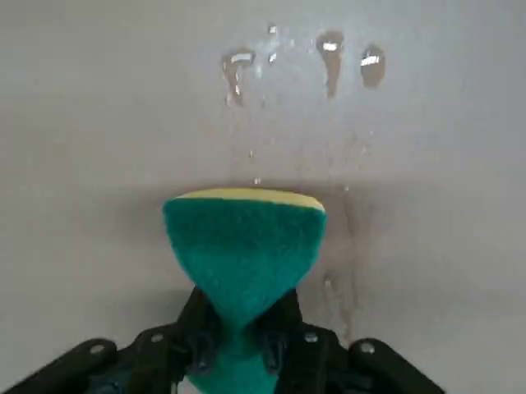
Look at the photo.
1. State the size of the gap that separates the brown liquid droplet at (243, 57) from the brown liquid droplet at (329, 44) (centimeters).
2.9
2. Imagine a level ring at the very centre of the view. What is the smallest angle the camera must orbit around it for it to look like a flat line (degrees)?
78
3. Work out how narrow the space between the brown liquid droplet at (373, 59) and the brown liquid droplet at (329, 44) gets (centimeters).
0.9
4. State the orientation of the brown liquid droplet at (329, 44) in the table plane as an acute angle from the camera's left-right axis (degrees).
88
